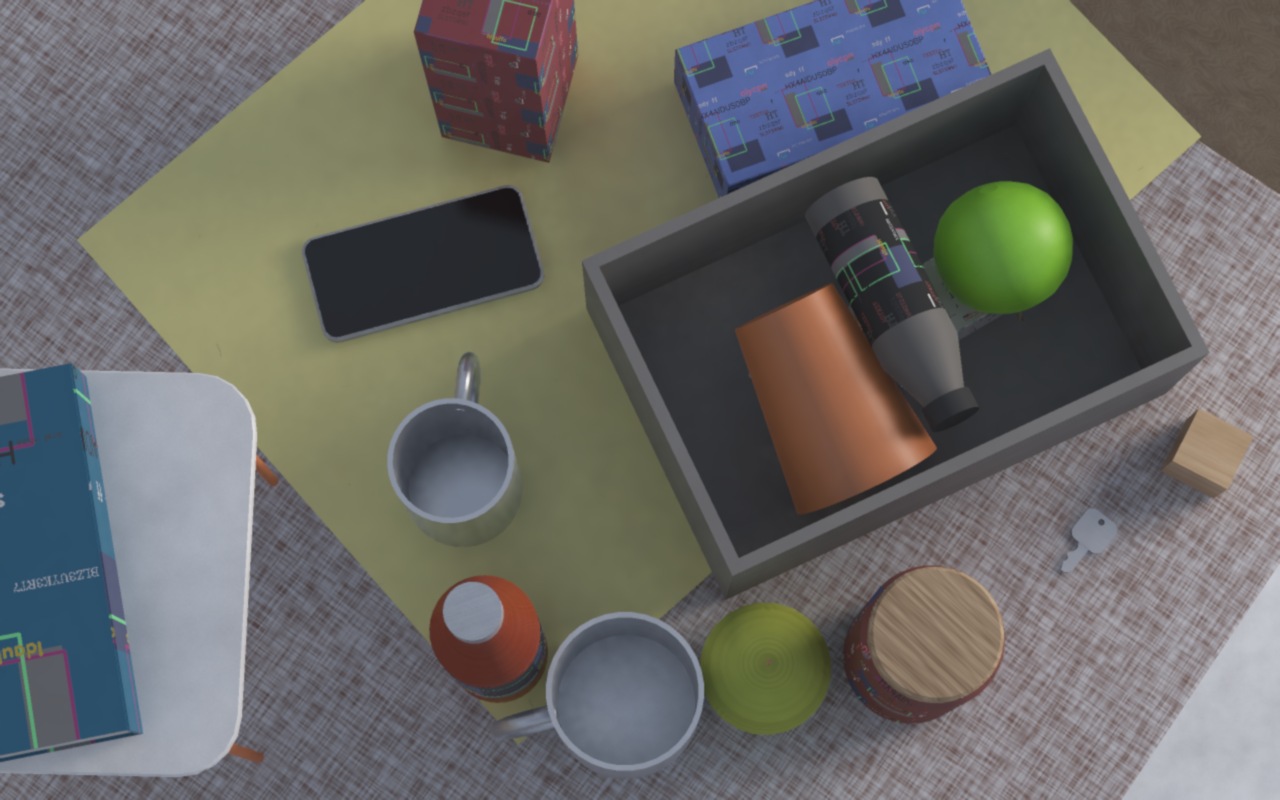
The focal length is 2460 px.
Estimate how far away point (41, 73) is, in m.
1.55
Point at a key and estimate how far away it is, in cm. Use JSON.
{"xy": [1089, 537], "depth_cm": 149.3}
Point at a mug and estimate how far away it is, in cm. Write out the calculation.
Location: (456, 466)
Edges: (391, 480), (507, 434)
Size in pixels = √((507 − 391)² + (480 − 434)²) = 125 px
Real size ≈ 7.4 cm
Distance from the camera = focal length × real size ÷ size in pixels = 2460 × 7.4 ÷ 125 = 145.6 cm
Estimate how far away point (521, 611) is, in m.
1.33
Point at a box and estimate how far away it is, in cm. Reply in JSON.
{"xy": [499, 70], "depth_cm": 138.2}
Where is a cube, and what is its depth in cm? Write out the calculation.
Location: (1206, 453)
Edges: (1190, 486), (1223, 421)
Size in pixels = √((1223 − 1190)² + (486 − 421)²) = 73 px
Real size ≈ 4.4 cm
Distance from the camera = focal length × real size ÷ size in pixels = 2460 × 4.4 ÷ 73 = 148.3 cm
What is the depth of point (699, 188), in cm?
153.8
